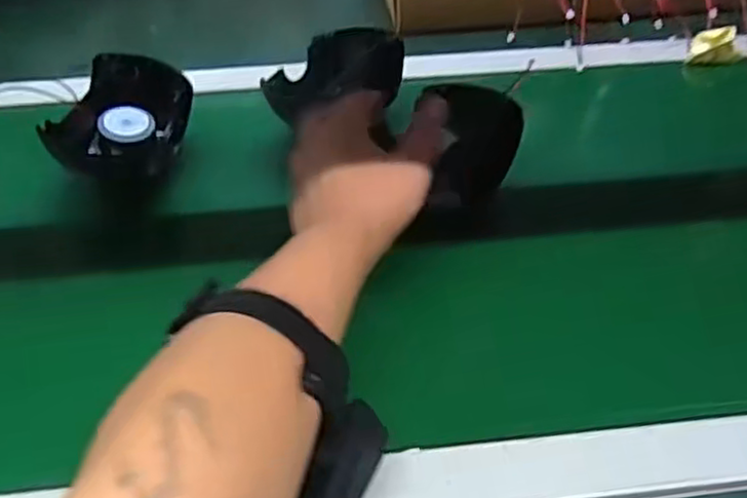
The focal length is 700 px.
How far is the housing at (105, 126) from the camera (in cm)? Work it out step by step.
Edge pixels: (37, 128), (187, 127)
Actual size ≈ 12.5 cm
Size in the image = sqrt((187 - 37)^2 + (128 - 127)^2) = 150 px
Distance from the camera = focal length * actual size / size in the image = 700 * 12.5 / 150 = 58.3 cm
